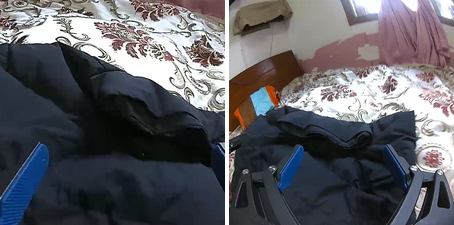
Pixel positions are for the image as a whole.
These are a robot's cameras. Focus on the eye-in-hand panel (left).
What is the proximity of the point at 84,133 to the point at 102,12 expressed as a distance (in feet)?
2.015

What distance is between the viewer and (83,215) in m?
0.141

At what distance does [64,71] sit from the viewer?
25.3cm

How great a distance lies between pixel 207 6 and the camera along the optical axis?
2.887 ft

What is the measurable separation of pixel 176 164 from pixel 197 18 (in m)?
0.674

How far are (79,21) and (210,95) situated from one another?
0.347 meters

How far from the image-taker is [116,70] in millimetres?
273

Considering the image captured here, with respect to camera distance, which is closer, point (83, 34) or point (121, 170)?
point (121, 170)

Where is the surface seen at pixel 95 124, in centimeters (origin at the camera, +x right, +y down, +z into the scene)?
(-1.8, 1.3, 22.7)

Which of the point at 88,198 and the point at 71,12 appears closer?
the point at 88,198

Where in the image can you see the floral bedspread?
(167, 39)

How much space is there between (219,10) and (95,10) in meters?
0.637

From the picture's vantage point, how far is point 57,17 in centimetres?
46.9

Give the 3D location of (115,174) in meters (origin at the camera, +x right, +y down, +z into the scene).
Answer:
(0.002, 0.052, 0.172)

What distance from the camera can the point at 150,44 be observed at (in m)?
0.452

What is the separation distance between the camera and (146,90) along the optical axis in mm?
243

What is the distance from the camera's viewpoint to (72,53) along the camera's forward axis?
27.0 centimetres

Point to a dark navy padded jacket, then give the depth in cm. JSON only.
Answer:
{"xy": [13, 104], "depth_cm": 17.6}

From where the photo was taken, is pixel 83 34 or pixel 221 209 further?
pixel 83 34
